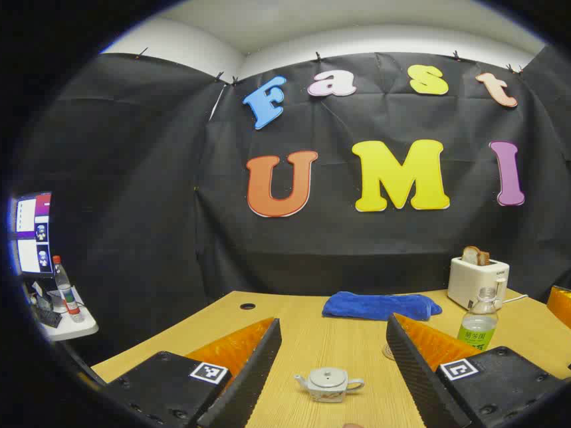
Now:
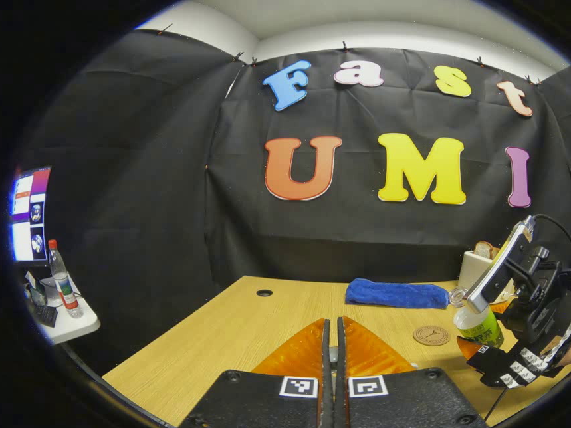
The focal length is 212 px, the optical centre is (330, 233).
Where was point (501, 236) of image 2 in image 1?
[492, 239]
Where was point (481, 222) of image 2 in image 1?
[469, 225]
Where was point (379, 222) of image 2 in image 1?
[358, 233]
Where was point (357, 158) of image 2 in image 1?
[334, 170]
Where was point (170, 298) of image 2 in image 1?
[166, 312]
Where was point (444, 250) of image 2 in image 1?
[431, 259]
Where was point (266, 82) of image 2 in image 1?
[246, 101]
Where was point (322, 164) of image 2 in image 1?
[300, 179]
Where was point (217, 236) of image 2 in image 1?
[208, 253]
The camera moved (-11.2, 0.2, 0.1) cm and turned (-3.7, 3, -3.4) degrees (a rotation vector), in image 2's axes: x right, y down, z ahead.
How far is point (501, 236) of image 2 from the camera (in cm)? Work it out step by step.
In image 1: (492, 239)
Lens distortion: too large to triangulate
Estimated depth ≈ 65.0 cm
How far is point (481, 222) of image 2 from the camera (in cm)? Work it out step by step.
In image 1: (469, 225)
Lens distortion: too large to triangulate
Estimated depth ≈ 66.3 cm
